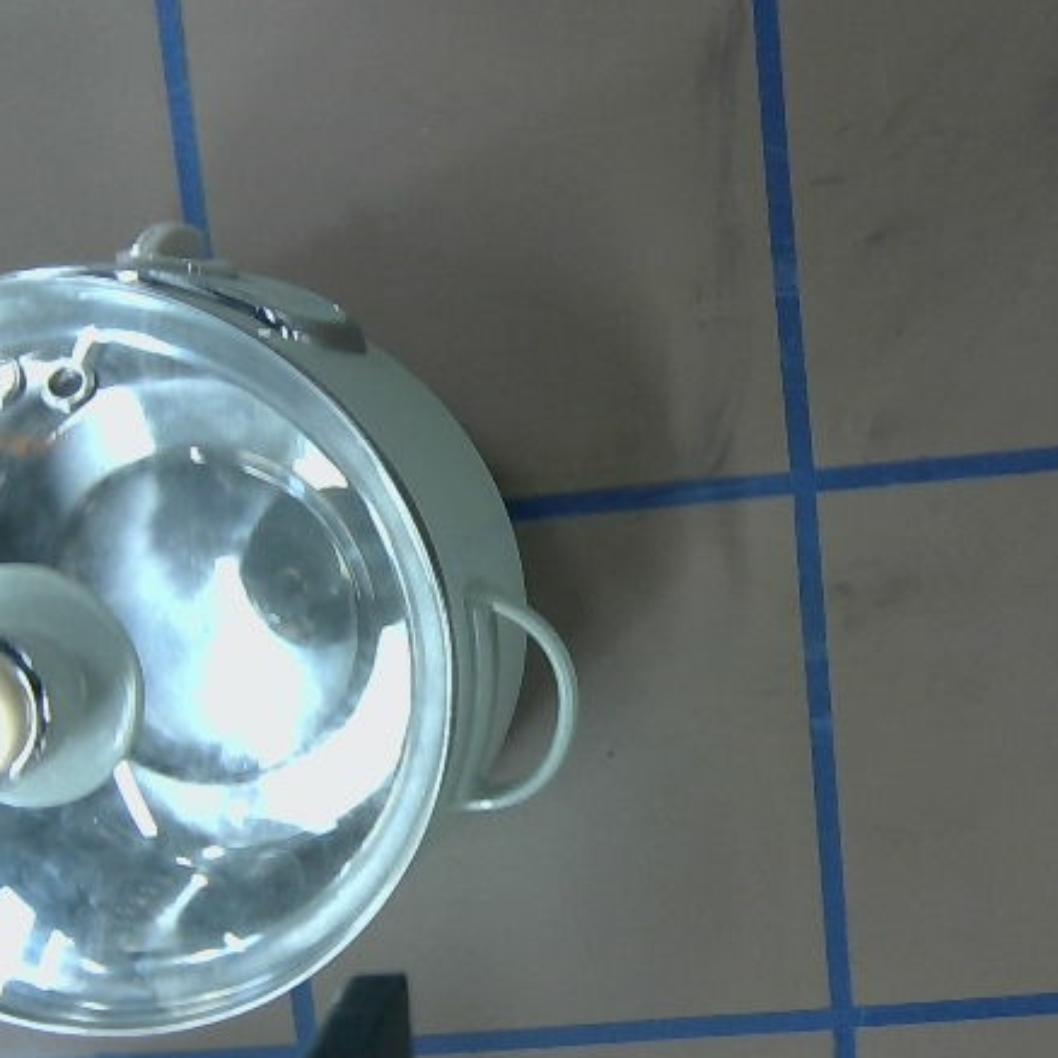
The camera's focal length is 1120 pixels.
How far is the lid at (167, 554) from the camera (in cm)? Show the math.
Physical size ~ 23.6 cm
Opposite edges: (167, 291), (167, 1027)
Size in the image = 1027 - 291 = 736 px
Depth = focal length * physical size / size in the image = 1120 * 23.6 / 736 = 35.9 cm
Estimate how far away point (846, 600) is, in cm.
47.6
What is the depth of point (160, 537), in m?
0.391
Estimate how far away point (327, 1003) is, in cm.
51.3
